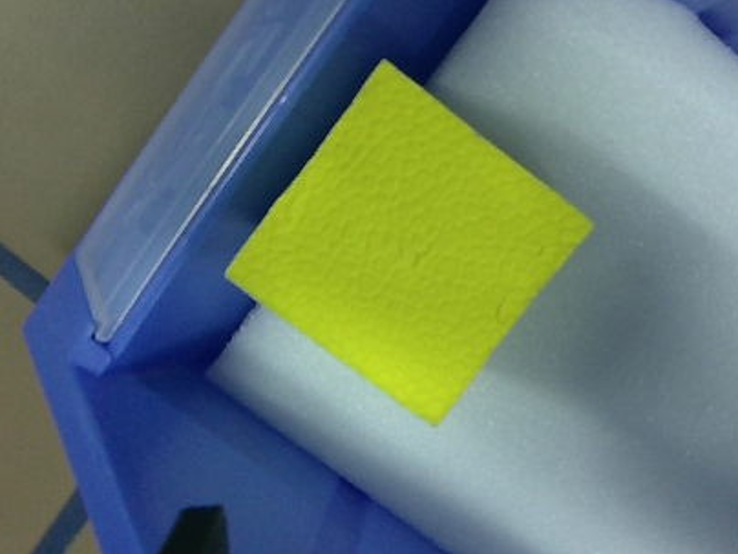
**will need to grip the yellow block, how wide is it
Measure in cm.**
5.9 cm

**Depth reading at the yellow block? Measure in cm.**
19.1 cm

